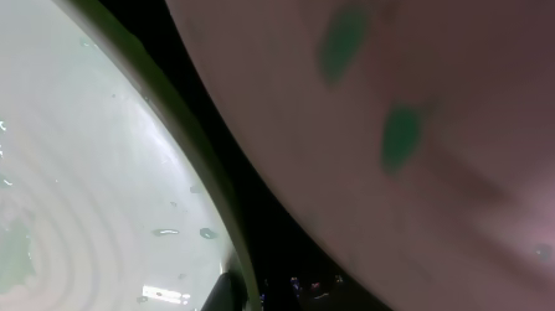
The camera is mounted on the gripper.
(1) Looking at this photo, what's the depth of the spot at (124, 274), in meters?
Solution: About 0.104 meters.
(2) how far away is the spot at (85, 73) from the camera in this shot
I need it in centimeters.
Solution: That's 7.3 centimeters.
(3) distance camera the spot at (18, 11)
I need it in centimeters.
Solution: The spot at (18, 11) sits about 6.8 centimeters away.
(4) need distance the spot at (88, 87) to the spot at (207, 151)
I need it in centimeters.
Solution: That's roughly 2.6 centimeters.
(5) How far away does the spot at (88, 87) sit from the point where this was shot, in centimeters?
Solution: Estimated at 7.5 centimeters.
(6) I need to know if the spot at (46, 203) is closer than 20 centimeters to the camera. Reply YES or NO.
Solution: YES.
